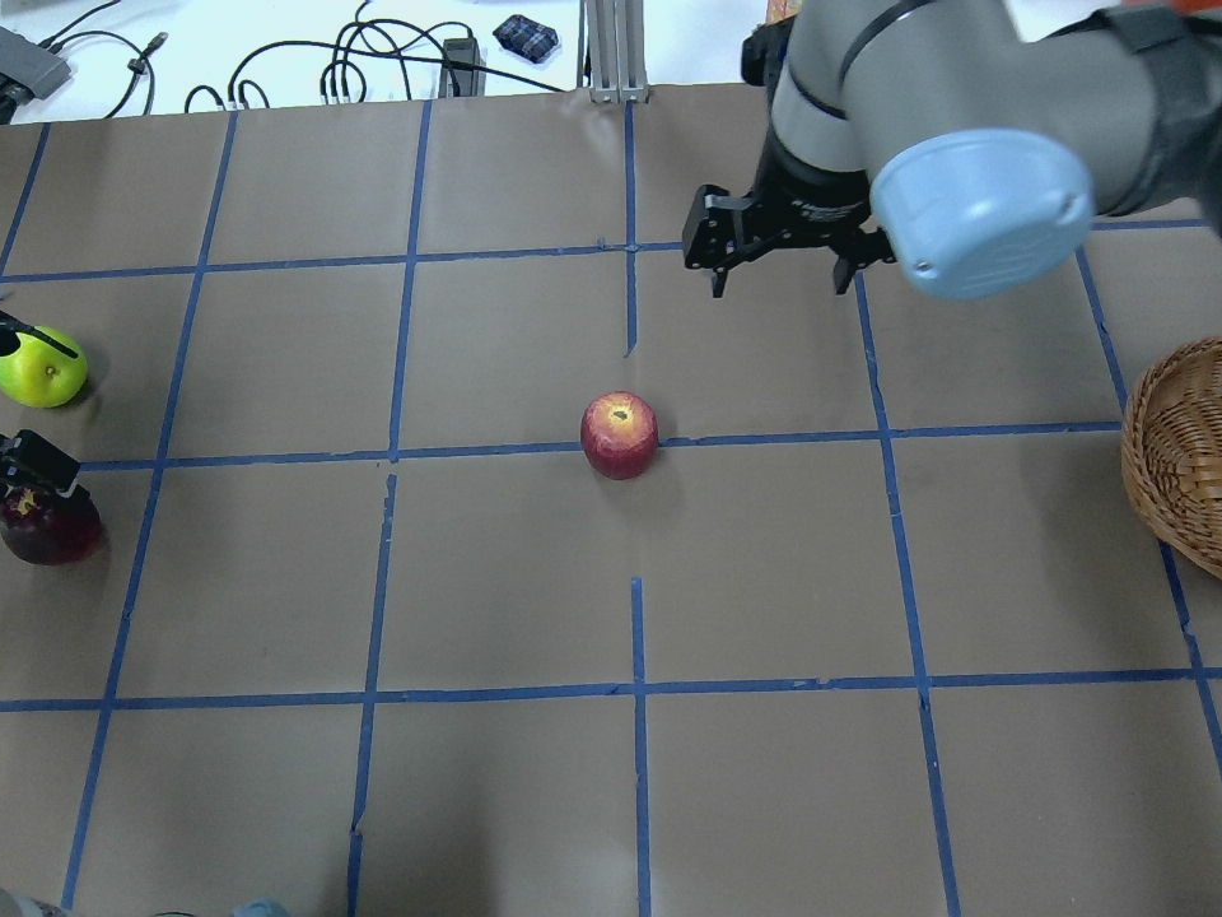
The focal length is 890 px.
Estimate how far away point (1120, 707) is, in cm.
76.0
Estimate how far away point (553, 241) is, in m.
0.989
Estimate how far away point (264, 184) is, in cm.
104.5
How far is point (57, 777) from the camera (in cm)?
77.9
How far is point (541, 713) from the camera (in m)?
0.778
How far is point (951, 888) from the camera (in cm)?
70.9
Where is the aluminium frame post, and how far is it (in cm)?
(611, 60), 100.7 cm
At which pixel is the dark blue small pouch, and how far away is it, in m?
(528, 40), 1.203 m
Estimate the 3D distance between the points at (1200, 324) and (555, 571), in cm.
69.5
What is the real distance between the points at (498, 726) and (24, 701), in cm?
43.5
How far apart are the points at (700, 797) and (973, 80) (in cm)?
59.0
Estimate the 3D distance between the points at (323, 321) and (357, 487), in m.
0.207
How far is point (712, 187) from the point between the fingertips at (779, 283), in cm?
12.0
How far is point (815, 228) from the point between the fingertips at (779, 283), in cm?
12.8
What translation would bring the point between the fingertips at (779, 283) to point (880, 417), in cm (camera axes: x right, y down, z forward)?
14.0, 9.0, 21.6
